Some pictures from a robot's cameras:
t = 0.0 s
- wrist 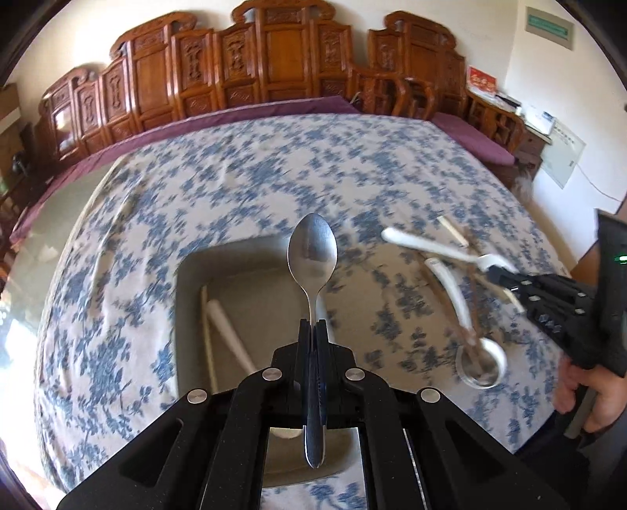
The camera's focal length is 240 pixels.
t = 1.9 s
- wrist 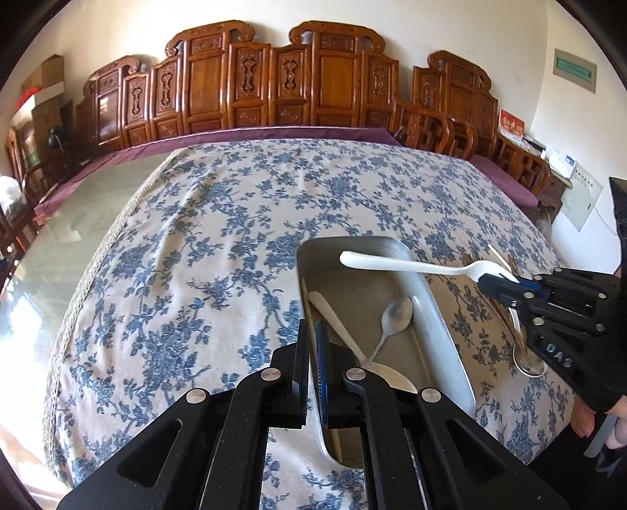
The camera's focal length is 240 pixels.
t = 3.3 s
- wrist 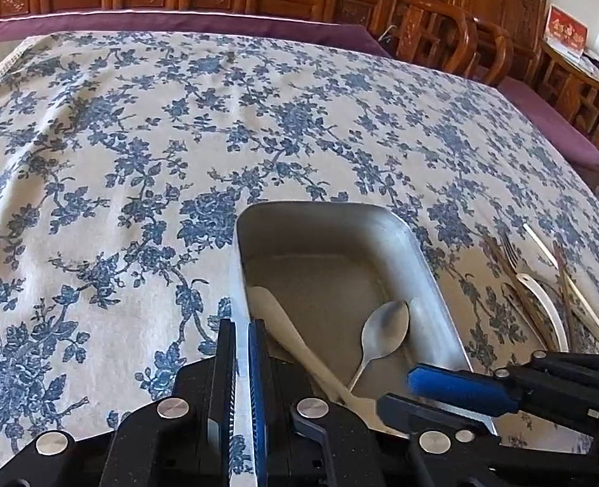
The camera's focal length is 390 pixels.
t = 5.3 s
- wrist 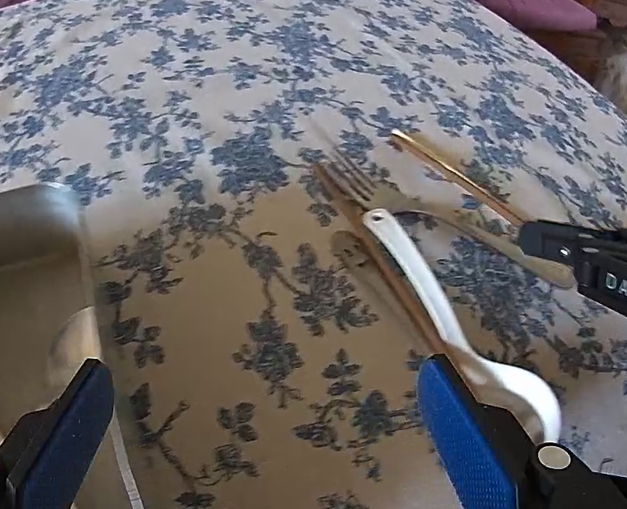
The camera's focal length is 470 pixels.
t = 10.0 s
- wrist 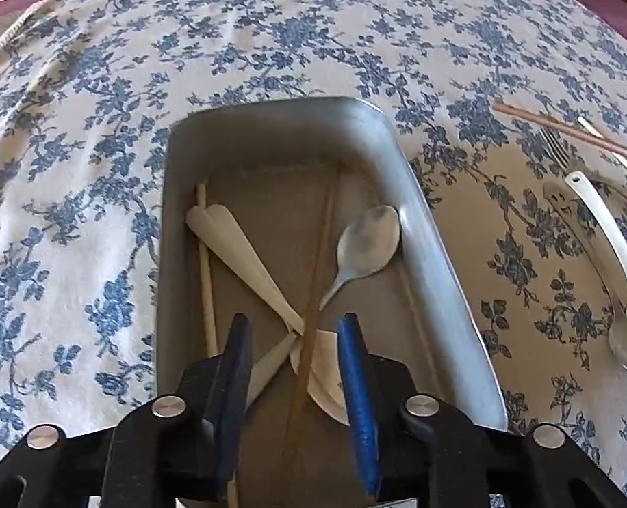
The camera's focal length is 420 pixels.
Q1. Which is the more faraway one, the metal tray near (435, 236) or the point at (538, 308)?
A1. the point at (538, 308)

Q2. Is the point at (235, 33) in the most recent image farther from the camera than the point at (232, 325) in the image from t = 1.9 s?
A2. yes

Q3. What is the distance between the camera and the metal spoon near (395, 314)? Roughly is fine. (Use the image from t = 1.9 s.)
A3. approx. 23 centimetres

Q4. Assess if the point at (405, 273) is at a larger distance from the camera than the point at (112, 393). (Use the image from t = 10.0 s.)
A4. yes

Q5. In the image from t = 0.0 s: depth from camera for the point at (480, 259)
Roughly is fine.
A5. approx. 21 centimetres

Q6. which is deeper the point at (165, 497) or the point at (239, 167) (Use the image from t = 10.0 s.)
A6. the point at (239, 167)

